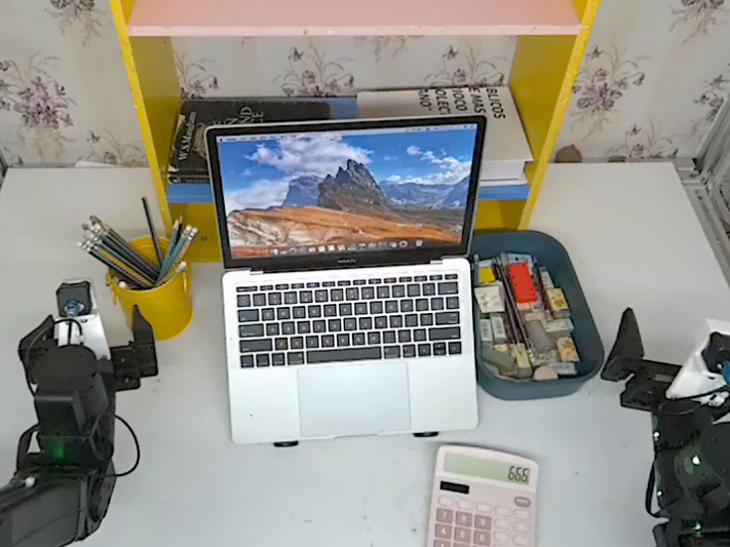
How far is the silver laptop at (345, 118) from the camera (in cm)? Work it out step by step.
Opposite edges: (206, 124), (484, 113)
Real size ≈ 29.5 cm
Size in the image = √((484 - 206)² + (124 - 113)²) = 278 px
Focal length ≈ 750 px
Distance = focal length · real size / size in the image = 750 · 29.5 / 278 = 79.6 cm
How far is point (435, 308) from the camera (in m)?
0.926
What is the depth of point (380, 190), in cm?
84.9
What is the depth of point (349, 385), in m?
0.922
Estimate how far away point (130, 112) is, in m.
0.880
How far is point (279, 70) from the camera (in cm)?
114.9
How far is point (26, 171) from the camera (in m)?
1.241
